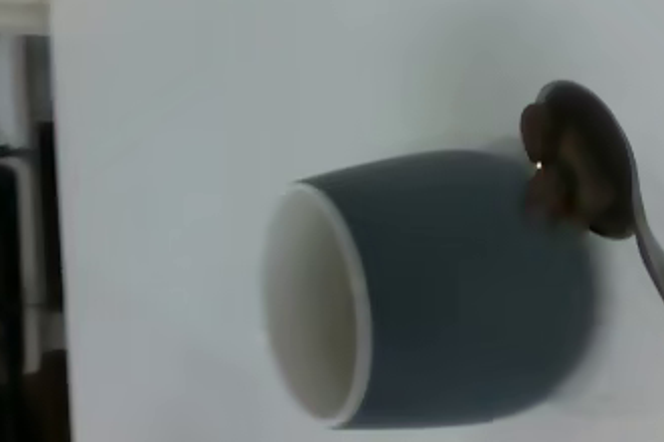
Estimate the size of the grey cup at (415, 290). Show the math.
Real size ≈ 10.9 cm
Edge pixels: (265, 306), (592, 273)
Size in pixels = √((592 − 265)² + (306 − 273)²) = 329 px
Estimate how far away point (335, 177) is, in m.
0.390
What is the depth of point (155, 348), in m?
0.804
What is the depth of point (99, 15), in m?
0.852
